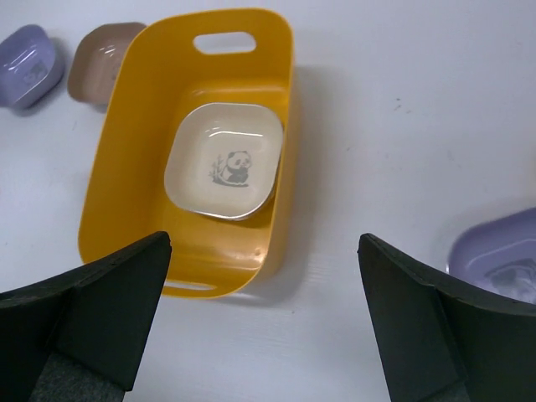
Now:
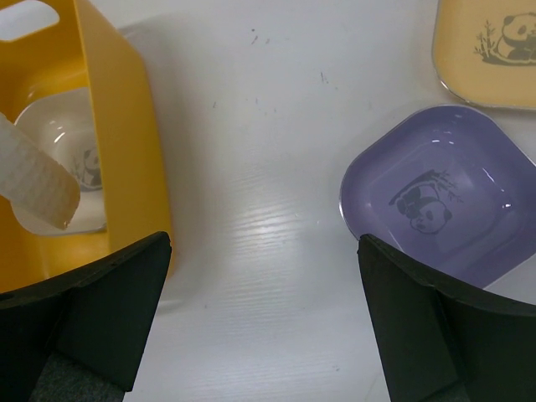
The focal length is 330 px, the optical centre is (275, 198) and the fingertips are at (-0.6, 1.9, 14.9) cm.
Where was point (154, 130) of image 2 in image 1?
[295, 154]
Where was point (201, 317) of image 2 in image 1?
[286, 320]
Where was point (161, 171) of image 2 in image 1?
[292, 188]
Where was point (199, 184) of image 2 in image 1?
[318, 209]
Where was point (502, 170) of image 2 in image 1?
out of view
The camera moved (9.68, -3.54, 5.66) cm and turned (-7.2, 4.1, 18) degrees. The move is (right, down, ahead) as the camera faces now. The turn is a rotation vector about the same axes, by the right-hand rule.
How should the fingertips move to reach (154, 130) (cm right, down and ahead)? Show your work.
Same point in image 1: (295, 154)
Lens distortion: small
Without the rotation = (295, 154) rotated by (7.2, -4.1, -18) degrees = (250, 111)
Disparity in x = 250 - 154 = 96 px
Pixels from centre = 250 - 275 = -25 px
Depth = (focal length * move right - pixels from centre * move ahead) / disparity = (330 * 9.68 - (-25) * 5.66) / 96 = (3194.4 - (-141.5)) / 96 = 3335.9 / 96 = 34.7 cm
Right of the camera = (x - centre x) * depth / focal length = (154 - 275) * 34.7 / 330 = -12.7 cm
Down from the camera = (y - centre y) * depth / focal length = (130 - 198) * 34.7 / 330 = -7.2 cm
Offset = (right, down, depth) - fingertips = (-12.7, -7.2, 34.7) - (-0.6, 1.9, 14.9) = (-12.1, -9.1, 19.8) cm
Between the fingers? no
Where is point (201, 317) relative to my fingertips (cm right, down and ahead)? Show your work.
Same point in image 1: (286, 320)
Lens distortion: small
Without the rotation = (286, 320) rotated by (7.2, -4.1, -18) degrees = (292, 270)
Disparity in x = 292 - 201 = 91 px
Pixels from centre = 292 - 275 = 17 px
Depth = (focal length * move right - pixels from centre * move ahead) / disparity = (330 * 9.68 - 17 * 5.66) / 91 = (3194.4 - 96.22) / 91 = 3098.18 / 91 = 34.0 cm
Right of the camera ≈ -7.7 cm
Down from the camera ≈ 12.4 cm
Offset = (right, down, depth) - fingertips = (-7.7, 12.4, 34.0) - (-0.6, 1.9, 14.9) = (-7.1, 10.5, 19.1) cm
Between the fingers? no
